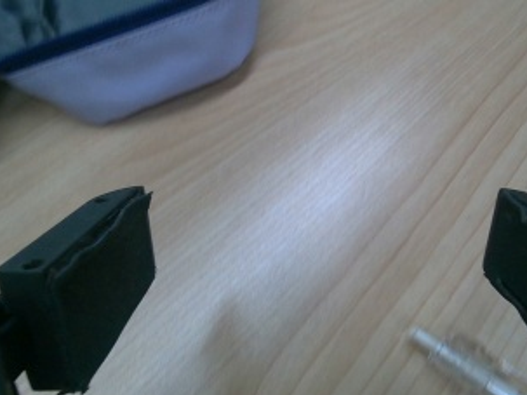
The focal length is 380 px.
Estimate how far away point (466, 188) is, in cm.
16.6
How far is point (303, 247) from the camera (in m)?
0.154
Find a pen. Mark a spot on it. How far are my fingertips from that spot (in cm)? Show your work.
Where the fingertips would meet: at (329, 215), depth ≈ 11.2 cm
Pen: at (508, 394), depth ≈ 12.5 cm
Forward = object depth - fingertip depth = 12.5 - 11.2 = 1.3 cm
Right of the fingertips ≈ 6.1 cm
Down from the fingertips ≈ 6.0 cm
Straight-line distance = √(forward² + right² + down²) = √(1.3² + 6.1² + 6.0²) = 8.7 cm
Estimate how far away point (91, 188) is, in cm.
16.3
